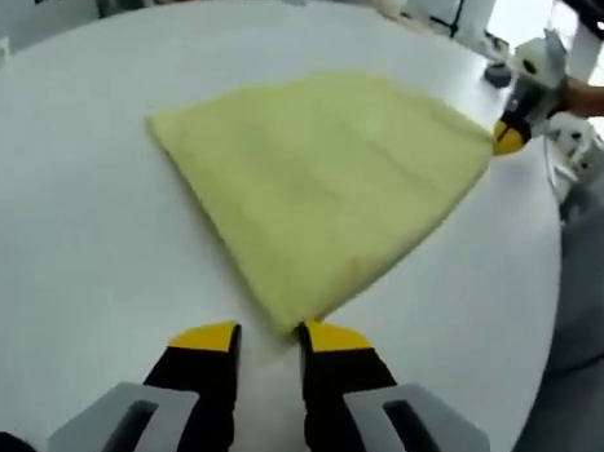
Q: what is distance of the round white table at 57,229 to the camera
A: 5.3 inches
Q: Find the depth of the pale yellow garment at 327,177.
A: 8.1 inches
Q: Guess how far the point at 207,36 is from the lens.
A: 15.5 inches
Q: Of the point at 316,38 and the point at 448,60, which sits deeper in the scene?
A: The point at 448,60
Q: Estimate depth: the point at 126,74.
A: 10.7 inches
